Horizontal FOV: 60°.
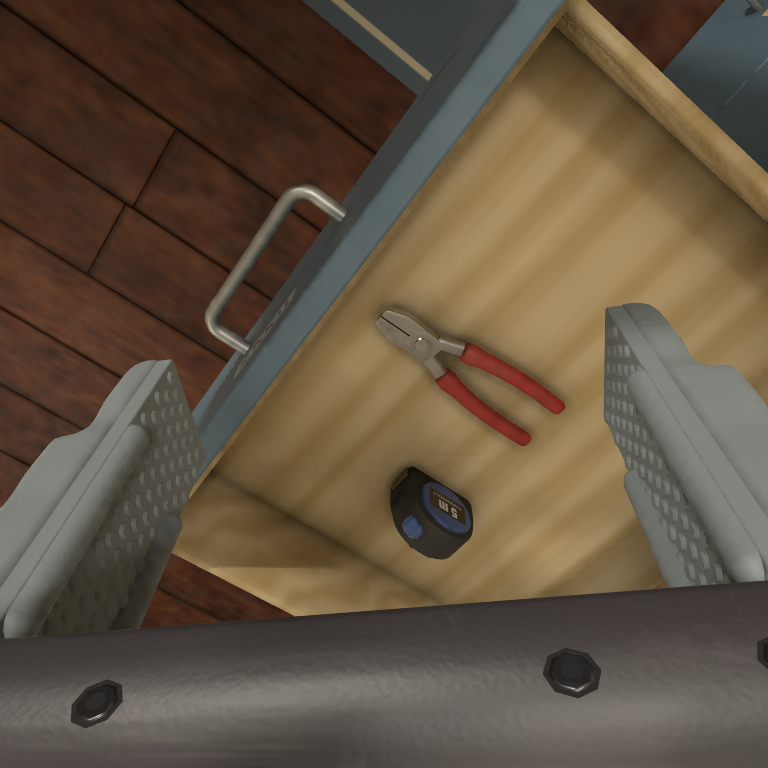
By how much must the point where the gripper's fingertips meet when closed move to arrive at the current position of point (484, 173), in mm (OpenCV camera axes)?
(69, -149, 318)

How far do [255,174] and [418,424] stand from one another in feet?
2.455

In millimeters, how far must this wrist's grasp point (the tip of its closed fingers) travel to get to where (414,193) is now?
216

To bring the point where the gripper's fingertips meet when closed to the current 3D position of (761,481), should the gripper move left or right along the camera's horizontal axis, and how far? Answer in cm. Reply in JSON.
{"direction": "right", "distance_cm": 4.8}

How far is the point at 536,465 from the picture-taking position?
0.596 meters

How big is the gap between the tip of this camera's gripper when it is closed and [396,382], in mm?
405

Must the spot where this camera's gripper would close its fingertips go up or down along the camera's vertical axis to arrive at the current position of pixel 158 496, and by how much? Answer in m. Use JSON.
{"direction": "down", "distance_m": 0.022}

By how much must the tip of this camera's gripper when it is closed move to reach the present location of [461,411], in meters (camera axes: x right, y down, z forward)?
(0.064, 0.023, 0.417)

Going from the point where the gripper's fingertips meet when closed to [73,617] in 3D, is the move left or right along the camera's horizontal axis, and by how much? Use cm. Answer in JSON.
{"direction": "left", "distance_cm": 4.9}

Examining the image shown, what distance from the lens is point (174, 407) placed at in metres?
0.148

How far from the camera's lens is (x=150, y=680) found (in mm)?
63

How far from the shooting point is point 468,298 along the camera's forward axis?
0.519m

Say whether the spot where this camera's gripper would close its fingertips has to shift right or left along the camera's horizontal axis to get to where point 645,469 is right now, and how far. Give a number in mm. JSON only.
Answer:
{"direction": "right", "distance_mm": 47}

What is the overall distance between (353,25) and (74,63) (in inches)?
17.93

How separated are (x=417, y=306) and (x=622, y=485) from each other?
10.06 inches

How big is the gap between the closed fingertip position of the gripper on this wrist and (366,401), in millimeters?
416

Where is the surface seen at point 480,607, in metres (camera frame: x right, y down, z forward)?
(0.009, 0.022, 0.065)

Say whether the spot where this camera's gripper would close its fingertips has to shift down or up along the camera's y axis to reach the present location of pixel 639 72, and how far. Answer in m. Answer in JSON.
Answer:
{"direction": "up", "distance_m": 0.161}

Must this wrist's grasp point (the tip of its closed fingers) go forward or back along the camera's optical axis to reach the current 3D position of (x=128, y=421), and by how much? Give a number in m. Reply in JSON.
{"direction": "back", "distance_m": 0.025}

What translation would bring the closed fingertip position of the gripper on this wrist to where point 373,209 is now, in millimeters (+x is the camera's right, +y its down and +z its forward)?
(-7, -92, 197)
